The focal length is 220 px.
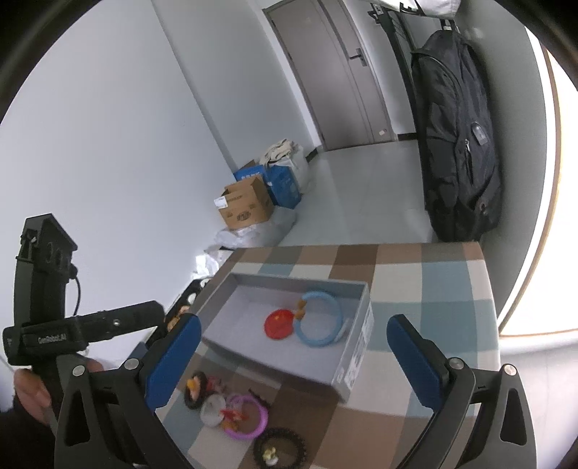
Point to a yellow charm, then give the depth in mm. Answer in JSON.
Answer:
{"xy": [195, 390], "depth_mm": 200}

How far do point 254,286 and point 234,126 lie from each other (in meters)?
1.481

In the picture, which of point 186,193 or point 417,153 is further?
point 417,153

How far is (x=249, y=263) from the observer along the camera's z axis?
0.398m

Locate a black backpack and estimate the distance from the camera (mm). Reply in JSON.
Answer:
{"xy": [459, 144], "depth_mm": 261}

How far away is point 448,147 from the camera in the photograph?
28.4 cm

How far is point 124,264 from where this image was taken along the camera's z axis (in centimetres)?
80.6

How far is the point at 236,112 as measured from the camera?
1364 millimetres

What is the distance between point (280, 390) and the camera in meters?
0.195

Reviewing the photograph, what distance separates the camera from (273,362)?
22.5cm

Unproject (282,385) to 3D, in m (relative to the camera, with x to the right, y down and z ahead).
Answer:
(-0.013, 0.138, 0.199)

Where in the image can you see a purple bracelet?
(246, 415)

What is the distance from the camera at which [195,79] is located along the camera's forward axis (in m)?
1.020

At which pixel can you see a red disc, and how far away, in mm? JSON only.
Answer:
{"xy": [277, 323], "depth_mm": 261}

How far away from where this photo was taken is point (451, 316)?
182mm

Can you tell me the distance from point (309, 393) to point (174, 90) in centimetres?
146.5

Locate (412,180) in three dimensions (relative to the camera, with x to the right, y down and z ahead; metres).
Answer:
(0.760, -0.456, 1.256)

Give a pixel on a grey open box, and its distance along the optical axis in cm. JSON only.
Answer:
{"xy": [356, 355], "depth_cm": 17.0}

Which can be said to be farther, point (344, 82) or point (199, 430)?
point (344, 82)

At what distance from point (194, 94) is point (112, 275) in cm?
115.0

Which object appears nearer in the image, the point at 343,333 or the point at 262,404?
the point at 262,404

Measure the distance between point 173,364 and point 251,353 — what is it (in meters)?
0.188

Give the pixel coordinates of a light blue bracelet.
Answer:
(320, 319)
